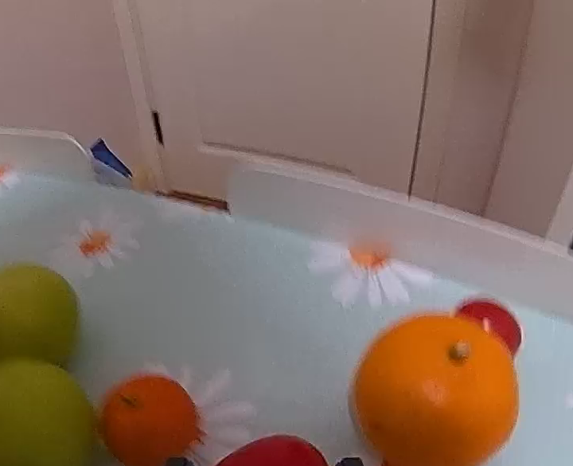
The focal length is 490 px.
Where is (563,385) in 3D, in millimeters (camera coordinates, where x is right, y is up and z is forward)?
(127, -62, 190)

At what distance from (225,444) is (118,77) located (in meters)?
1.326

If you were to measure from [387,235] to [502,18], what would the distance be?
2.845ft

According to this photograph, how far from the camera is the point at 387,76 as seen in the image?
1071 millimetres

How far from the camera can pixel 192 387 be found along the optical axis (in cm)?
19.4

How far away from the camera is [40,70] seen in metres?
1.036

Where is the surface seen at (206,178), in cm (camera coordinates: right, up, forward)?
(-24.4, 17.5, 150.7)

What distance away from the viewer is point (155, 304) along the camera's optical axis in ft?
0.754

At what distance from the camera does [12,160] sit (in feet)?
1.085

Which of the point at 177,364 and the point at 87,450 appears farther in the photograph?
the point at 177,364

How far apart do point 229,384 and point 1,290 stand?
104mm

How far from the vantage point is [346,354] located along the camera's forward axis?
20.5cm

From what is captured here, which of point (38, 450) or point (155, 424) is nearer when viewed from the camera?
point (38, 450)

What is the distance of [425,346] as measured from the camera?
0.153m

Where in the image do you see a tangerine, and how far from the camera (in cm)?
(148, 420), 15.2 cm

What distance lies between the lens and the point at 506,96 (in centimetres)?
96.8

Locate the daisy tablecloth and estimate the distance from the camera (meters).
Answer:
(243, 285), 0.237 meters

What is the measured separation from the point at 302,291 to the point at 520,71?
0.883m

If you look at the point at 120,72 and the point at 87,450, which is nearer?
the point at 87,450
